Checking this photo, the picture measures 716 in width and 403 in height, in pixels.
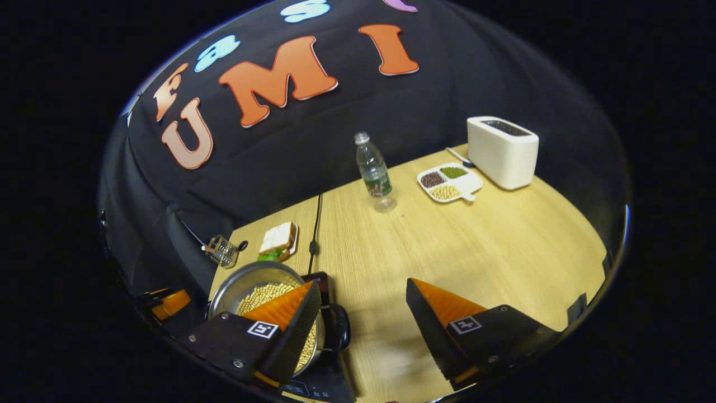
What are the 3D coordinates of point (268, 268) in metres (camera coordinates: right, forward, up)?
(-0.167, 0.282, -0.131)

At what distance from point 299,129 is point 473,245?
1.955ft

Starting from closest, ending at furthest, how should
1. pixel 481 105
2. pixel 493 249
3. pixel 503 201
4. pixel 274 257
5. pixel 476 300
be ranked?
1. pixel 476 300
2. pixel 493 249
3. pixel 503 201
4. pixel 274 257
5. pixel 481 105

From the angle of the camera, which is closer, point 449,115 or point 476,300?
point 476,300

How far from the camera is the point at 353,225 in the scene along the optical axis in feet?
1.47

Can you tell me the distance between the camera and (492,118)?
360mm

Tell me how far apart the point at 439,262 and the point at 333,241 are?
250 millimetres

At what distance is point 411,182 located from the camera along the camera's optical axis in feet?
1.66

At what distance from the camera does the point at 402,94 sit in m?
0.48

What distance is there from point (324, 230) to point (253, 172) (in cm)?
38.2

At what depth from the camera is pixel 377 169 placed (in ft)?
1.24

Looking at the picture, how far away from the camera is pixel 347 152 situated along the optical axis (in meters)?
0.59

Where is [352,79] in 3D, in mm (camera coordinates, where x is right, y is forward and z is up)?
(-23, 424, 444)

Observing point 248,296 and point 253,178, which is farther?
point 253,178

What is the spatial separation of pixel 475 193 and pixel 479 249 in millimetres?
175

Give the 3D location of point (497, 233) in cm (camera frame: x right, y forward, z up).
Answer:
(27.6, 27.8, -6.3)

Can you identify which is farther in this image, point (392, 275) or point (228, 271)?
point (228, 271)

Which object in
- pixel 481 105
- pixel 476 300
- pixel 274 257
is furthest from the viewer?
pixel 481 105

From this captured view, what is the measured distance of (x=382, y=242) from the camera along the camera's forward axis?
377 millimetres

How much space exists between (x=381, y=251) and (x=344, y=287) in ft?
0.37

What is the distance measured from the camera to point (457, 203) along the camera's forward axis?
0.38 metres

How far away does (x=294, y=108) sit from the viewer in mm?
459

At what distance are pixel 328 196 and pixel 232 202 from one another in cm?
44.9
